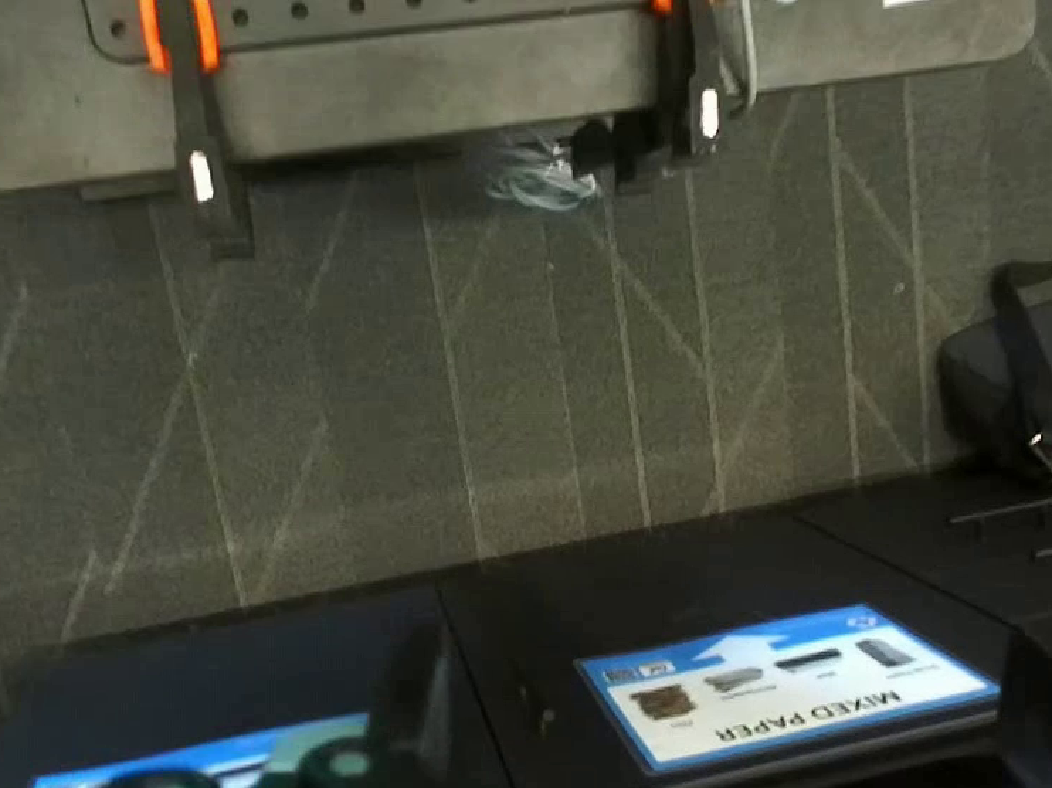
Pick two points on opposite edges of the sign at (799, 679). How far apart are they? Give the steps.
Real span ≈ 27.3 cm
Endpoints: (617, 717), (939, 651)
Span in the image = √((939 − 617)² + (717 − 651)²) = 329 px
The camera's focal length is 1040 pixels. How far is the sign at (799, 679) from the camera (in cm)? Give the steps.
Depth = focal length × real span / span in the image = 1040 × 27.3 / 329 = 86.3 cm
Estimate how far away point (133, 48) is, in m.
0.448
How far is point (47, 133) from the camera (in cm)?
45.4
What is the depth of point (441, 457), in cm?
130.6
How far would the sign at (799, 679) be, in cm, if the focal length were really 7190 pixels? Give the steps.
Depth = focal length × real span / span in the image = 7190 × 27.3 / 329 = 596.6 cm
